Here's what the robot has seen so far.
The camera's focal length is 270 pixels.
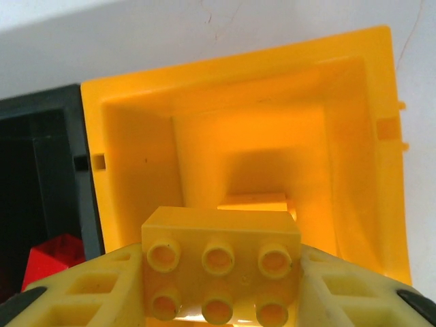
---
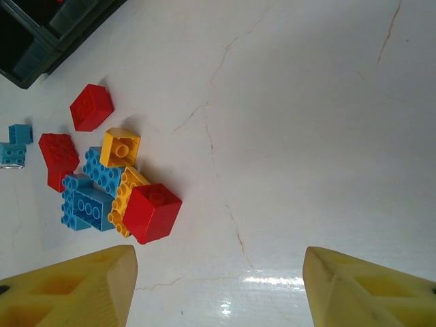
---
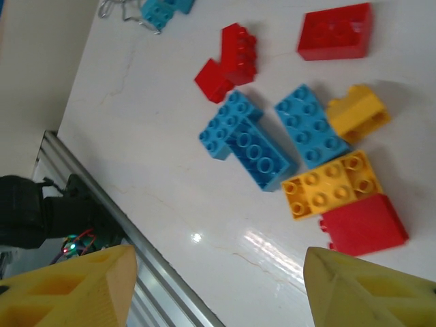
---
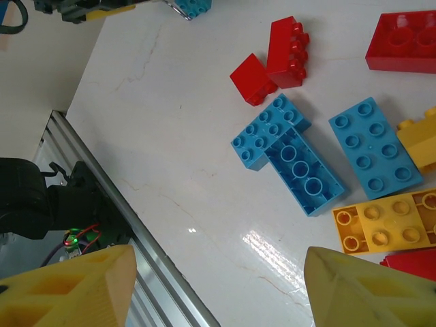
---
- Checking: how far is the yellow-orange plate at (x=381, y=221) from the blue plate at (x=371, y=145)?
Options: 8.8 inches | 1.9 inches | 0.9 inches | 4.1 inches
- 1.9 inches
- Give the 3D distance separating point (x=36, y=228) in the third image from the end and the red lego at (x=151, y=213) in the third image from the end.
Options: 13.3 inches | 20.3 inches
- 13.3 inches
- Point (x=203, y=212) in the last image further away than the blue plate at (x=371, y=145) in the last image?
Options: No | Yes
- Yes
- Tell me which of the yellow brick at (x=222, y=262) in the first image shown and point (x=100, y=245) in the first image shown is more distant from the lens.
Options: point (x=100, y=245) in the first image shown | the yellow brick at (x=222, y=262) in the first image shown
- point (x=100, y=245) in the first image shown
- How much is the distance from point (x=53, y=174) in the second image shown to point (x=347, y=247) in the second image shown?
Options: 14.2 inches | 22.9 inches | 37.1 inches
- 14.2 inches
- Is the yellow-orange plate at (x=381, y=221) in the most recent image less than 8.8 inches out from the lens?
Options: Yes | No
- Yes
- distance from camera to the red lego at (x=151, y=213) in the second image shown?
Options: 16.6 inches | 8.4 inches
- 8.4 inches
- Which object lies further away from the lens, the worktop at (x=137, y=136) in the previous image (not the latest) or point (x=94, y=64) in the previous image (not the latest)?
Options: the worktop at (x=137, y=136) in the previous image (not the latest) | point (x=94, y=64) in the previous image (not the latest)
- point (x=94, y=64) in the previous image (not the latest)
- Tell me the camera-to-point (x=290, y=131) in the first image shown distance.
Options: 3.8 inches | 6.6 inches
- 6.6 inches
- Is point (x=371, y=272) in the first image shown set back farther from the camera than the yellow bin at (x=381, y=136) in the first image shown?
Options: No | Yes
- No
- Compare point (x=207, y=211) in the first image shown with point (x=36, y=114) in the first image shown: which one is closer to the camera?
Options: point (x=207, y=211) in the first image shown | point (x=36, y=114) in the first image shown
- point (x=207, y=211) in the first image shown
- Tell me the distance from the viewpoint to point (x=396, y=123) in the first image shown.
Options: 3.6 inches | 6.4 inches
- 3.6 inches
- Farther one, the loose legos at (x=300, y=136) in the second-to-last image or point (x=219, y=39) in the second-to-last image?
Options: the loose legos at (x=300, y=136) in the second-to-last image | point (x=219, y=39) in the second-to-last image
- point (x=219, y=39) in the second-to-last image
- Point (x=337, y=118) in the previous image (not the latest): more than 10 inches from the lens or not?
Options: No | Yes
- No
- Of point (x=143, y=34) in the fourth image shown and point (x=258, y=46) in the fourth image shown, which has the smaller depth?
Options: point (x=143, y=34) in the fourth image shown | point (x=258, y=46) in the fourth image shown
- point (x=258, y=46) in the fourth image shown
